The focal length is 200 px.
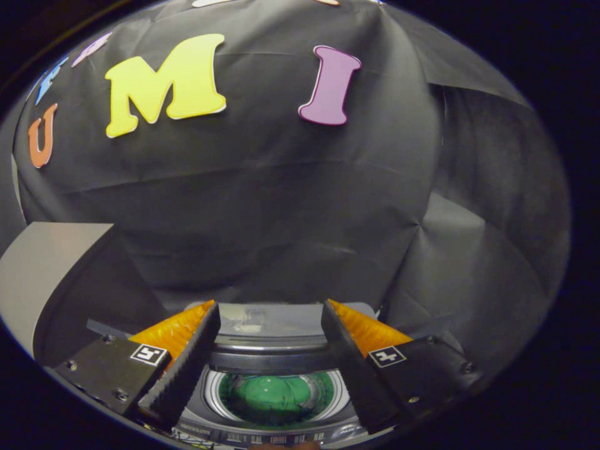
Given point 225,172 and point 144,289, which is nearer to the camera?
point 225,172

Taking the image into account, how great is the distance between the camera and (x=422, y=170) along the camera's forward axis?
41.6cm

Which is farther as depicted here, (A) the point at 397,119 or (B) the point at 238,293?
(B) the point at 238,293

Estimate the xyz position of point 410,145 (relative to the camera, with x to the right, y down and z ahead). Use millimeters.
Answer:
(275, -218, 395)

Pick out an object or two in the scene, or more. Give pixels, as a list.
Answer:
- lid (271, 320)
- washer (271, 375)
- grey panel (39, 269)

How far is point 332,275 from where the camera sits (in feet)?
2.02

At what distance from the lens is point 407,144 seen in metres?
0.40

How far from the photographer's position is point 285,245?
1.833ft

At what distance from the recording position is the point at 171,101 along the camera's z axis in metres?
0.26

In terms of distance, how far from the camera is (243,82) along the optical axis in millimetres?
275

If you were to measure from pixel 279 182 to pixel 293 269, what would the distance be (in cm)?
31.1

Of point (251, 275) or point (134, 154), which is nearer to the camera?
point (134, 154)

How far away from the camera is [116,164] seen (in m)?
0.30

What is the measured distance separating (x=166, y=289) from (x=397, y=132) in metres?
0.89

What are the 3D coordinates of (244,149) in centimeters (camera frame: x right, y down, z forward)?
(-10.9, -18.0, 37.5)

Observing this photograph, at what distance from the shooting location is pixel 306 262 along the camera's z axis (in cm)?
59.3

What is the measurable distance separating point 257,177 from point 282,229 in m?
0.17

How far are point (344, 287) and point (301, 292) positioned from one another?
14.5 cm
